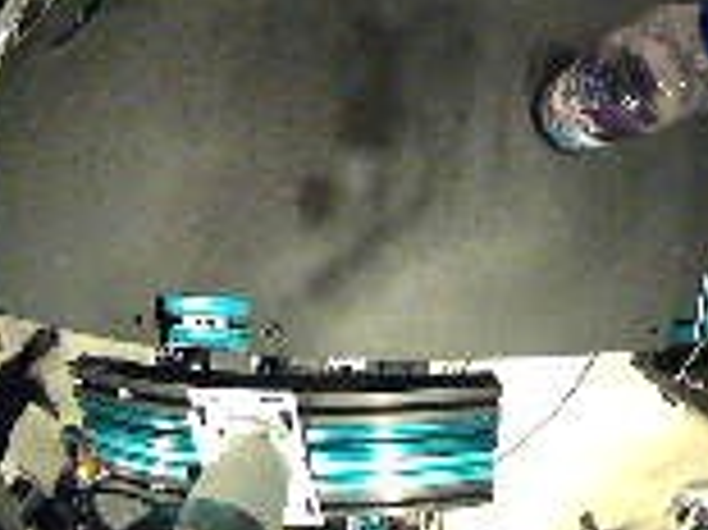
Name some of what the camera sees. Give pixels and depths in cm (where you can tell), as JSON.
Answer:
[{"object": "clear plastic bottle", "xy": [646, 84]}, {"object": "dark grey table", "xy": [294, 79], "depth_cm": 29.0}]

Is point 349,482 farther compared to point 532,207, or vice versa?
point 349,482

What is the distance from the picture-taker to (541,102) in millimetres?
238

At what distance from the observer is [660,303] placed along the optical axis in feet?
0.848

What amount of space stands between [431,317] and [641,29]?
25.3cm

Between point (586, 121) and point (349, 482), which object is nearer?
point (586, 121)

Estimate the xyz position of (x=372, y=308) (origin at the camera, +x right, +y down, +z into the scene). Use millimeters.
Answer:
(14, 35, 297)

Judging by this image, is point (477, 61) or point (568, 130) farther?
point (477, 61)

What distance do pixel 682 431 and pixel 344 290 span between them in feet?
5.972

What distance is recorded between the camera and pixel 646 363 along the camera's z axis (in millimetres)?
830

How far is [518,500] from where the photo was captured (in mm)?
1178

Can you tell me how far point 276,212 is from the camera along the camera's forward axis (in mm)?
300

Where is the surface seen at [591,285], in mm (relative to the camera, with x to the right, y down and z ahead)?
(212, 19, 268)

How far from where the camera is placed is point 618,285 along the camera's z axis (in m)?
0.264

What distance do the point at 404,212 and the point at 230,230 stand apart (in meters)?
0.144

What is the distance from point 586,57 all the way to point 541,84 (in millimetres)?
100

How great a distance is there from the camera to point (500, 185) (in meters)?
0.273

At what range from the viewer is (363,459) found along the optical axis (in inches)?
16.42
